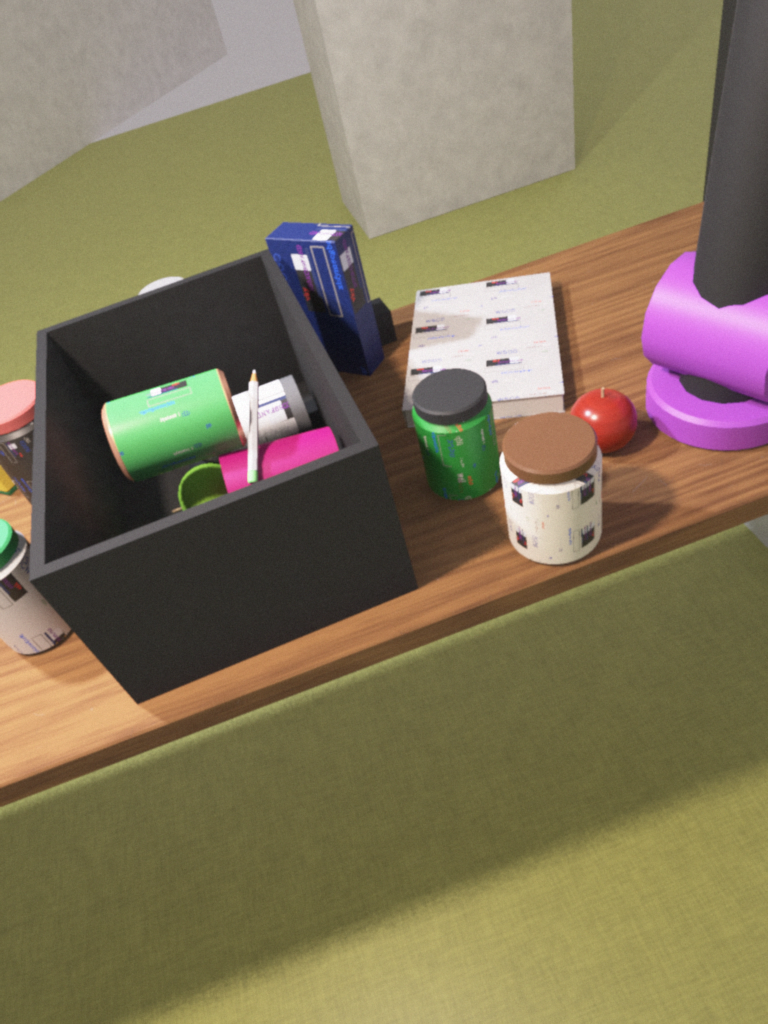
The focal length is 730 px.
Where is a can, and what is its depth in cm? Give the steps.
Pixel: (173, 425)
Edge pixels: (111, 445), (234, 405)
Apparent span = √((234 - 111)² + (445 - 405)²) = 129 px
Physical span ≈ 10.8 cm
Depth = focal length × physical span / apparent span = 730 × 10.8 / 129 = 61.1 cm
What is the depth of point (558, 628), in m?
1.432
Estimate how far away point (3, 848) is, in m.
1.350
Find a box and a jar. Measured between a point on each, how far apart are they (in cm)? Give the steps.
Box: pixel (330, 290), depth ≈ 82.0 cm
Jar: pixel (552, 487), depth ≈ 56.9 cm
Difference across the image ≈ 29.8 cm
Depth difference = 82.0 - 56.9 = 25.1 cm
Distance = √(difference across the image² + depth difference²) = √(29.8² + 25.1²) = 39.0 cm
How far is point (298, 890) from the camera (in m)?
1.191
